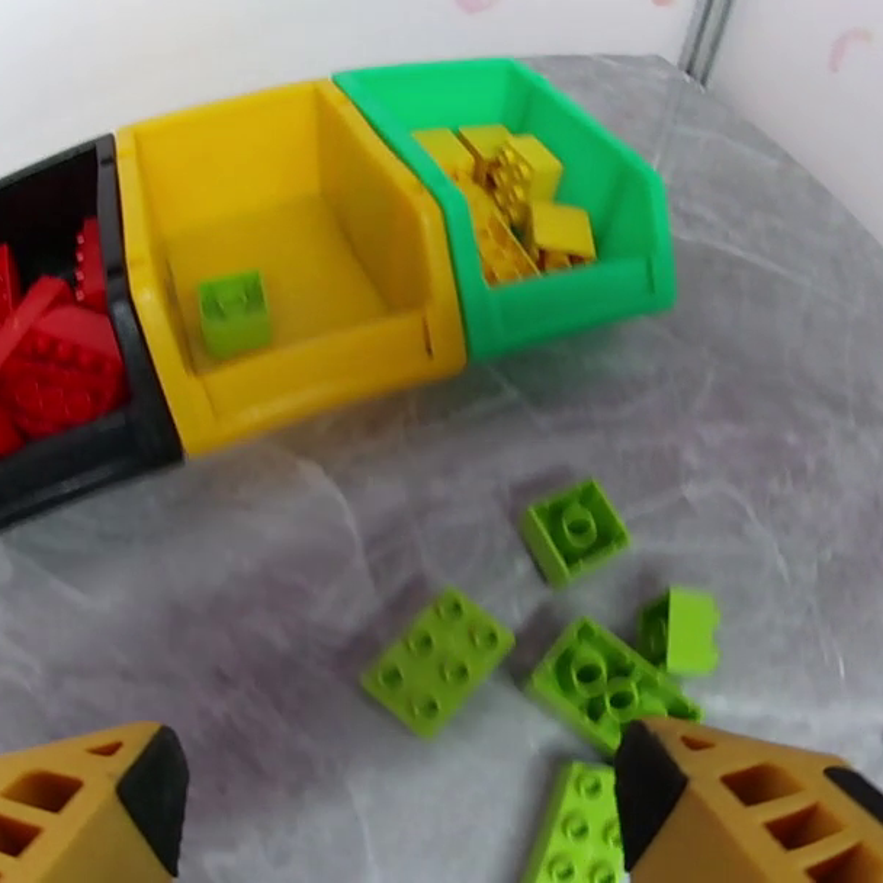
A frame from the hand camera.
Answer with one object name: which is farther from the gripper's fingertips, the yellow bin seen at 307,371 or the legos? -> yellow bin
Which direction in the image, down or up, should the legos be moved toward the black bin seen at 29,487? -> up
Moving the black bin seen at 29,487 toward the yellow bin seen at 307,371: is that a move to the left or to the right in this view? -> right
